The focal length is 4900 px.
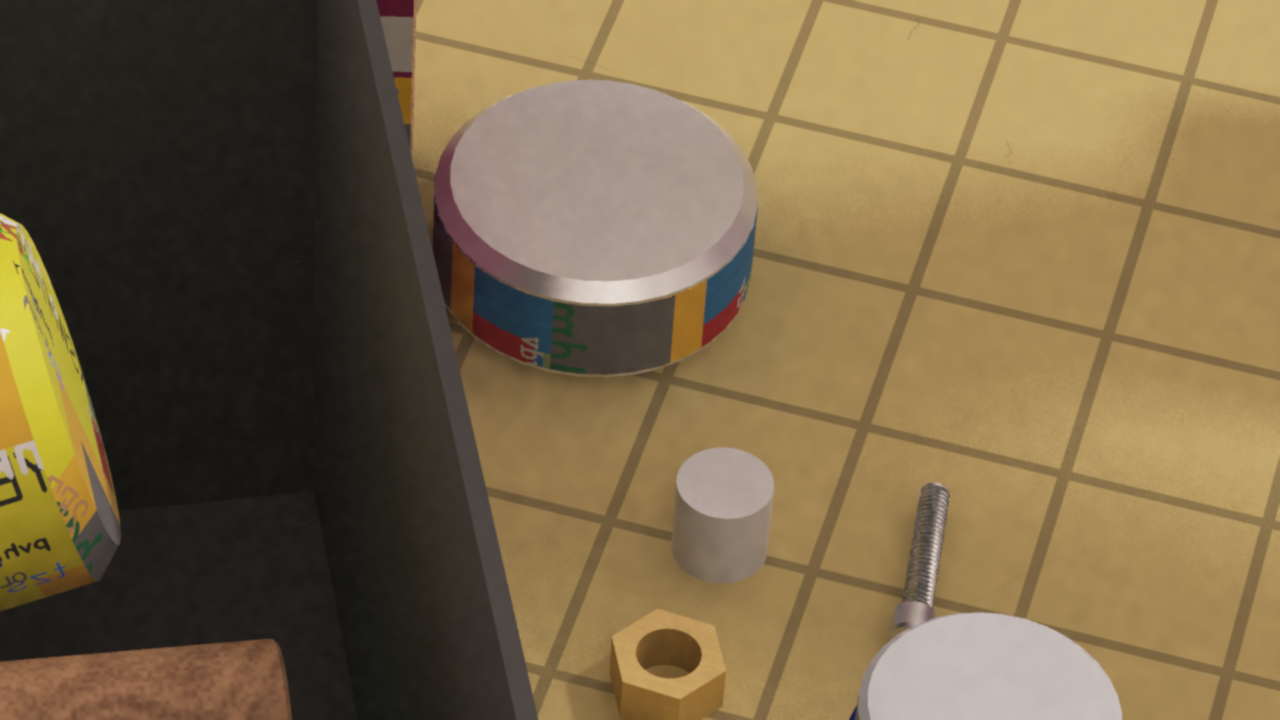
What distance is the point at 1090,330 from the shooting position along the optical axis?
1.30 meters

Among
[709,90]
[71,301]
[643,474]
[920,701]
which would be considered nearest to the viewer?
[920,701]

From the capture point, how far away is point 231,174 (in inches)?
45.61

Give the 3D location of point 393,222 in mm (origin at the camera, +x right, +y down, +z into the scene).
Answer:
(-51, -29, 1021)

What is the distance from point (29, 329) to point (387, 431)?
0.386ft

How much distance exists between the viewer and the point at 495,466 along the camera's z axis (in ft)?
4.12

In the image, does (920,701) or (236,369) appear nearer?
(920,701)

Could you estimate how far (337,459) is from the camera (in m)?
1.18

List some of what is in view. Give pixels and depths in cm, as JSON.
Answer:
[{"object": "cap", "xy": [722, 515], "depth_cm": 121.4}, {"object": "nut", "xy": [671, 649], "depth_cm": 120.6}]

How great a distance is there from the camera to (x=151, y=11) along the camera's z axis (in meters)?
1.12

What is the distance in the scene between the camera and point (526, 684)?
0.91 meters

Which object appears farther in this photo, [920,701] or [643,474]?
[643,474]

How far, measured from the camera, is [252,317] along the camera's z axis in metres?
1.19

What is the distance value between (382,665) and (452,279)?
0.18 metres

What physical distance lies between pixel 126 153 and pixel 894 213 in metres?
0.26

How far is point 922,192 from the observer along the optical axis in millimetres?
1336

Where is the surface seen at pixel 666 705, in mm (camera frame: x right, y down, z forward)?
(6, 84, 1189)
